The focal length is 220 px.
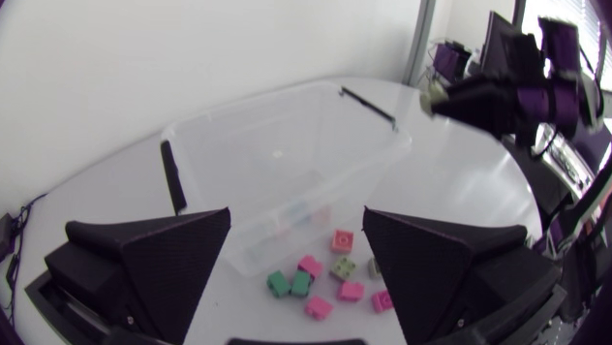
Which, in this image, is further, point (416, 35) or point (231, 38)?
point (416, 35)

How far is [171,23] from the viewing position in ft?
1.318

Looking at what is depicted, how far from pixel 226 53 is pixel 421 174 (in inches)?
25.18

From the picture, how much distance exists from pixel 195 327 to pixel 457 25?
4.419ft

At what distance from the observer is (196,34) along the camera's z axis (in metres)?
0.464

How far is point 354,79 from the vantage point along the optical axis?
0.738 metres

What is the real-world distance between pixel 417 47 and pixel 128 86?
1.042 metres

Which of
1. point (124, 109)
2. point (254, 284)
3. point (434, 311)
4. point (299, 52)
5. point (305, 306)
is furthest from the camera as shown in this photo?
point (299, 52)

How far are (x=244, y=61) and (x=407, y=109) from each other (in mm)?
624

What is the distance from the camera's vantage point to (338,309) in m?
0.260

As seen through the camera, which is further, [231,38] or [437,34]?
[437,34]

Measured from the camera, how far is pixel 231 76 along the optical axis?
0.605m

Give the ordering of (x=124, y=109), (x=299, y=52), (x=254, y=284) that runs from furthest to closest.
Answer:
1. (x=299, y=52)
2. (x=124, y=109)
3. (x=254, y=284)

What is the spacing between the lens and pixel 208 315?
229 mm

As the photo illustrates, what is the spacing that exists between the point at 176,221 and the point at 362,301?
0.296m

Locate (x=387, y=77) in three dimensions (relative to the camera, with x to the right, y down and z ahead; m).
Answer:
(0.337, -0.380, 0.787)

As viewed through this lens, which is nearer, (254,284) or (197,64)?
(254,284)

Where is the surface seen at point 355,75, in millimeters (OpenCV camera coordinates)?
(192, -363, 755)

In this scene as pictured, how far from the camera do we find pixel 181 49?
1.530 feet

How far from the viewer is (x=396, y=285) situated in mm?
74

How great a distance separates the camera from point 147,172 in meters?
0.465

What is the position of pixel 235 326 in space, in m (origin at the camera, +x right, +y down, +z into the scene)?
(-0.086, 0.199, 0.222)

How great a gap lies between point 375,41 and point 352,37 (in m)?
0.098
